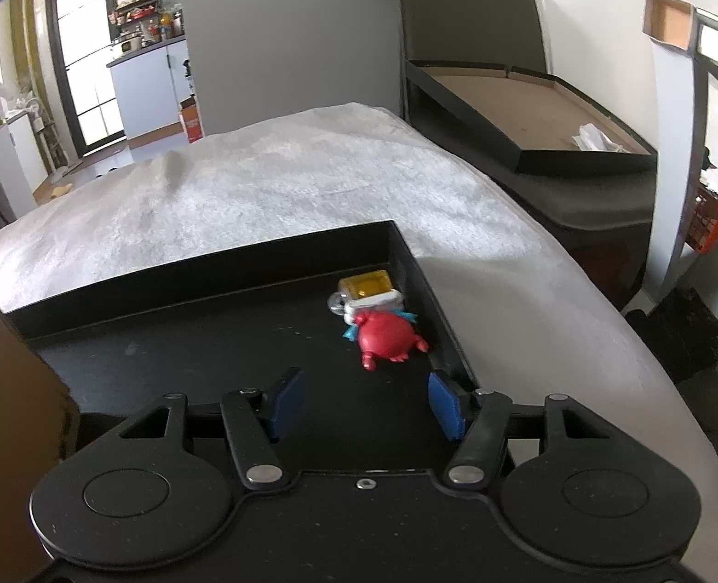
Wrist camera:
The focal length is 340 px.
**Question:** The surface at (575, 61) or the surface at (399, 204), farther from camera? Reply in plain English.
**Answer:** Of the two, the surface at (575, 61) and the surface at (399, 204), the farther is the surface at (575, 61).

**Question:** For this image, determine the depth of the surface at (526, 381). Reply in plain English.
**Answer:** The z-distance from the camera to the surface at (526, 381) is 6.0 inches.

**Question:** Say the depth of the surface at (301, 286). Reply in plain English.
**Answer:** Relative to the camera, the surface at (301, 286) sits at a depth of 8.1 inches.

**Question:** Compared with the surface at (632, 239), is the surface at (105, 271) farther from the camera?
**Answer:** No.

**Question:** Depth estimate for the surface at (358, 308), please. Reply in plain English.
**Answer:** The depth of the surface at (358, 308) is 6.4 inches.

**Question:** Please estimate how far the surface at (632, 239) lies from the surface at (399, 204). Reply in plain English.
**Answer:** The real-world distance between the surface at (632, 239) and the surface at (399, 204) is approximately 12.6 inches.

